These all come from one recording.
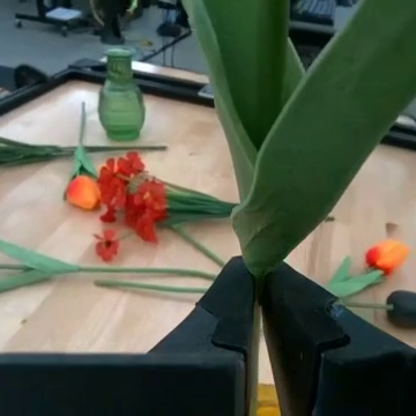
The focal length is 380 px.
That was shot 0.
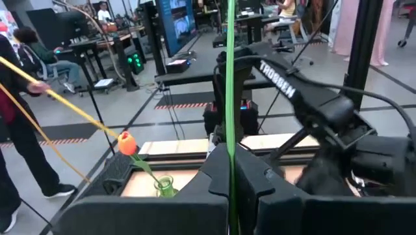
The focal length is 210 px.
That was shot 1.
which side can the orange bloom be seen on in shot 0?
Right
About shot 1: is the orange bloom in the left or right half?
Left
